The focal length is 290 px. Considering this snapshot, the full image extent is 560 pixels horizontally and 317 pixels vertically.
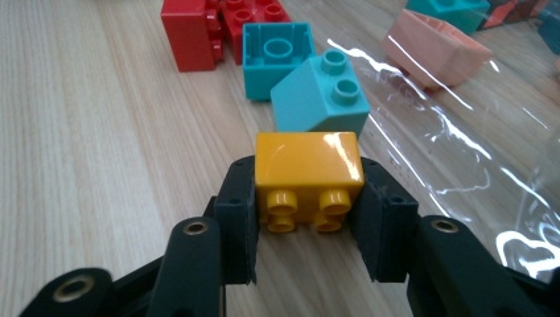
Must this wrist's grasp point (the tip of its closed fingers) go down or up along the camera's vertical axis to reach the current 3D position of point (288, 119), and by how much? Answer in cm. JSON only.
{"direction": "up", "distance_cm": 2.2}

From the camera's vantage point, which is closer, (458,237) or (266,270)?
(458,237)

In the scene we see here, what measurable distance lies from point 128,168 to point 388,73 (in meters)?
0.136

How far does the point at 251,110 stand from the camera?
5.41 inches

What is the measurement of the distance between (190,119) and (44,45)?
0.344ft

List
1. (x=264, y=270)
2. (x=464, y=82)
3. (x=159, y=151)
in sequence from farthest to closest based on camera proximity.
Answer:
(x=464, y=82)
(x=159, y=151)
(x=264, y=270)

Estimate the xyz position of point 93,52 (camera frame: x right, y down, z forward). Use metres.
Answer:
(-0.103, -0.059, 0.158)

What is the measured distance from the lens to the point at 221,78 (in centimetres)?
14.8

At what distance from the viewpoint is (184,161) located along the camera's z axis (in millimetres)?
122

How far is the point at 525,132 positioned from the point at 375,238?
11.5 centimetres

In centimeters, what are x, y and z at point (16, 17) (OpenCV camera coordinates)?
(-15.9, -8.5, 17.3)

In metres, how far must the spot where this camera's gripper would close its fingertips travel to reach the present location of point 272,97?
0.037

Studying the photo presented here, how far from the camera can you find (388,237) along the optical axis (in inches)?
2.73

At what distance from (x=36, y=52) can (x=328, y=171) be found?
0.586 ft

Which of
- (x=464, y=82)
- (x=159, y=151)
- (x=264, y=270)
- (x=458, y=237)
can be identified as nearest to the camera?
(x=458, y=237)

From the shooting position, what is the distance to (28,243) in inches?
4.04

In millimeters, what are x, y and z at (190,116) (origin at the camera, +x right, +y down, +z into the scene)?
(-42, -20, 135)

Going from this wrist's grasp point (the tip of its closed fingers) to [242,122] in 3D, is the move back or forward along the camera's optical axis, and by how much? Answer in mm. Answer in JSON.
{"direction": "forward", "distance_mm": 21}

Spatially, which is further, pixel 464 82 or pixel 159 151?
pixel 464 82

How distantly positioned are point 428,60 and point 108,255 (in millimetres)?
149

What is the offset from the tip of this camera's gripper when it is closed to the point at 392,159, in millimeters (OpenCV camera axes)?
(40, -6, 12)

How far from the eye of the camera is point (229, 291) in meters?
0.096

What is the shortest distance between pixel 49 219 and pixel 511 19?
0.869 feet

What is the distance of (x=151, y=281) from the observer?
63 millimetres

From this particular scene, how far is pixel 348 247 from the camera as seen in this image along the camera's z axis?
0.337 ft

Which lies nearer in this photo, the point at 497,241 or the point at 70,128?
the point at 497,241

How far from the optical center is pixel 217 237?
0.063 m
